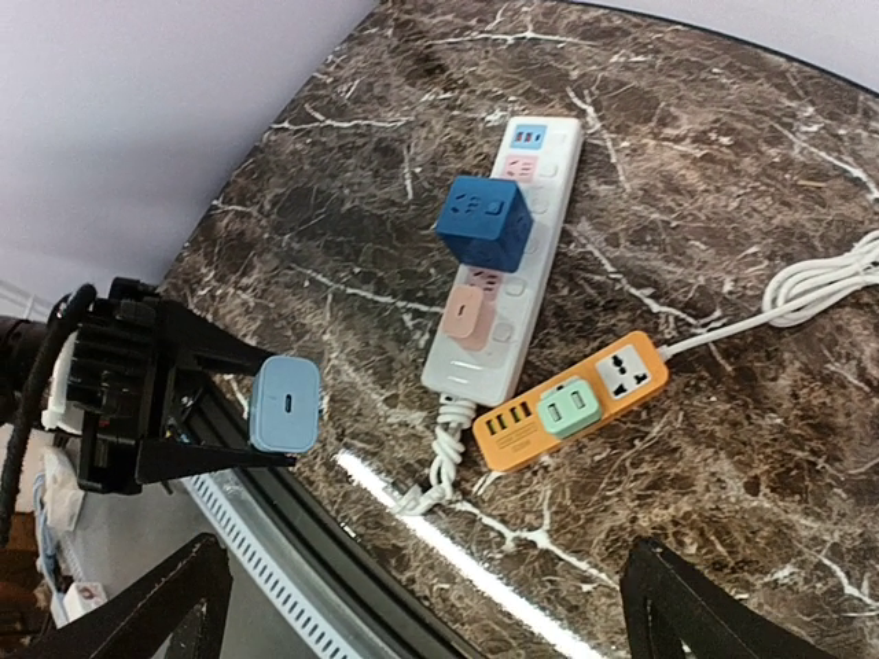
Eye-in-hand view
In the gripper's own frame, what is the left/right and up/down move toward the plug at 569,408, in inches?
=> right by 3.7in / down by 3.6in
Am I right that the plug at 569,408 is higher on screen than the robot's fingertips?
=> yes
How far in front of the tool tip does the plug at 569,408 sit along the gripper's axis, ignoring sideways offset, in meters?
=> 0.191m
